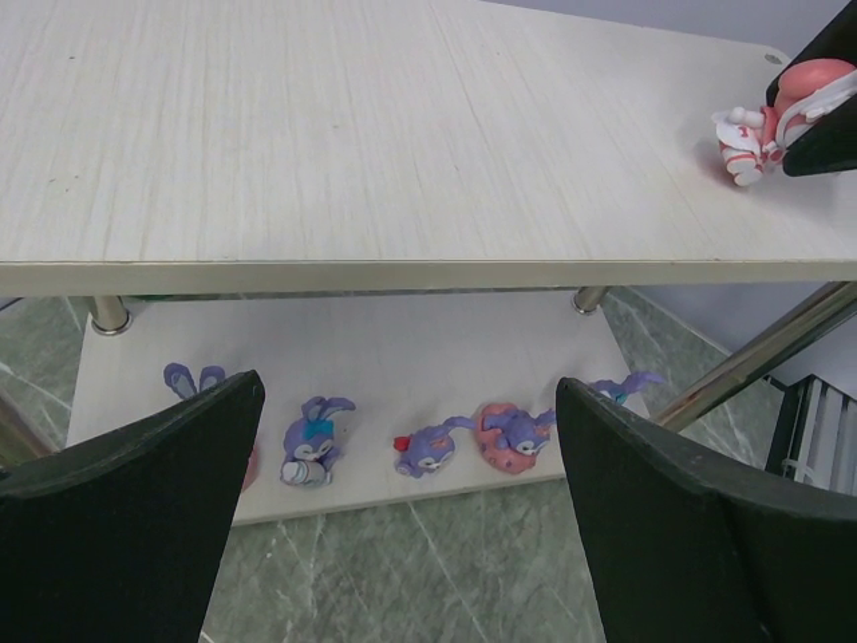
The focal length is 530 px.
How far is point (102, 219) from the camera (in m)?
0.155
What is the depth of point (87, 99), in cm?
18.2
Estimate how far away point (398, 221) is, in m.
0.183
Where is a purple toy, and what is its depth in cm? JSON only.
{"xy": [308, 442], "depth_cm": 36.9}
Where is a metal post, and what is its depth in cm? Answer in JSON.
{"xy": [832, 304], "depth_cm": 31.7}
